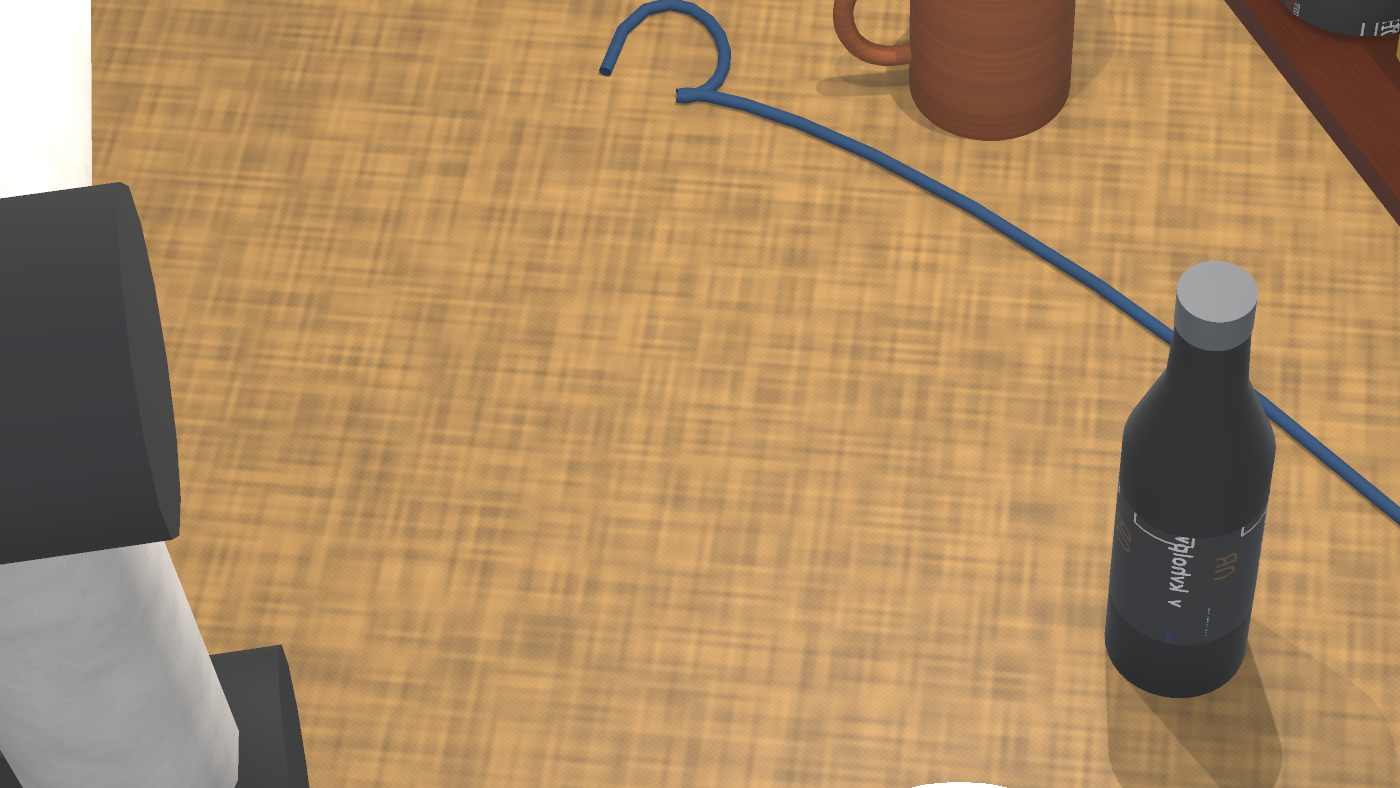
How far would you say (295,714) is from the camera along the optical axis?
1.32 metres

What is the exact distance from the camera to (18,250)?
0.92m

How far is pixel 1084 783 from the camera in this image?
4.645 ft

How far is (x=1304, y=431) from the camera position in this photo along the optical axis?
4.973 ft

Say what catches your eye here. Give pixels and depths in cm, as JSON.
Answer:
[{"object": "bottle", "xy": [1192, 498], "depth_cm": 133.1}]

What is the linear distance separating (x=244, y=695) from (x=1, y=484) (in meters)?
0.36

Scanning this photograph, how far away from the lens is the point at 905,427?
153.4 centimetres

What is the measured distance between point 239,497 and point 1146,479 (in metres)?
0.42

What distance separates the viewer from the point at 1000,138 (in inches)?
64.45

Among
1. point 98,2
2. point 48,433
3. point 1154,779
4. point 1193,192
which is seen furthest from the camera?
point 98,2

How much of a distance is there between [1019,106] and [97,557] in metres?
0.72

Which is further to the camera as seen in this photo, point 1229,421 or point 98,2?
point 98,2

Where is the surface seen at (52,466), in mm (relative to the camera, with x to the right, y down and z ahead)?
(-172, 19, 909)

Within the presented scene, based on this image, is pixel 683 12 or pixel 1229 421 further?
pixel 683 12

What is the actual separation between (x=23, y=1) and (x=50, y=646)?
0.640ft

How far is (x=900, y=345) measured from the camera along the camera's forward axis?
5.129 feet

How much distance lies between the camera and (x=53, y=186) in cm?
98.2

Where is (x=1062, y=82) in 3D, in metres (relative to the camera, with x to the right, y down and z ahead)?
(0.173, -0.149, 1.633)
